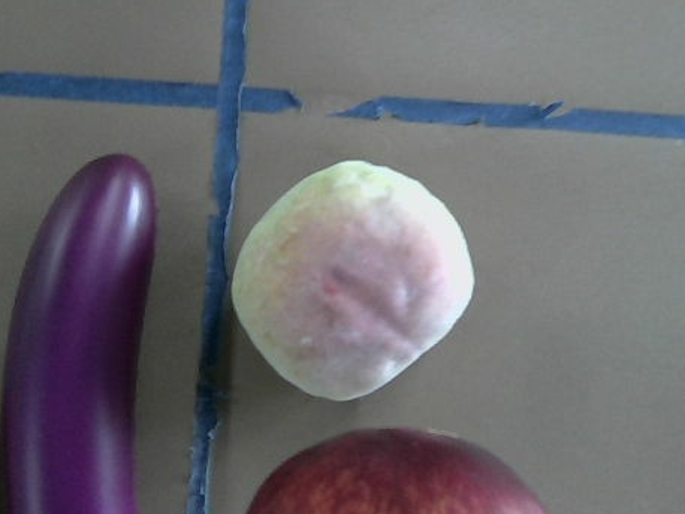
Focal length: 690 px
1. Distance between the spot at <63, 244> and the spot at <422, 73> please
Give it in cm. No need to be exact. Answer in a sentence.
Between the spot at <63, 244> and the spot at <422, 73>, the distance is 15 centimeters.
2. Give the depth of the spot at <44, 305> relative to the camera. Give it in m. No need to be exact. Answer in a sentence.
In this image, the depth of the spot at <44, 305> is roughly 0.23 meters.
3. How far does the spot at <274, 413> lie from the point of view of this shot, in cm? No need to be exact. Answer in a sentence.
The spot at <274, 413> lies at roughly 26 centimeters from the camera.
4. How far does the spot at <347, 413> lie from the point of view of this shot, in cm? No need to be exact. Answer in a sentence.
The spot at <347, 413> sits 27 centimeters from the camera.
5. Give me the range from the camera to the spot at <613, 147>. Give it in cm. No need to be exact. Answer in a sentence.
The depth of the spot at <613, 147> is 29 centimeters.
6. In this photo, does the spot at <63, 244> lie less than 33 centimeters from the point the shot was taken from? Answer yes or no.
Yes.
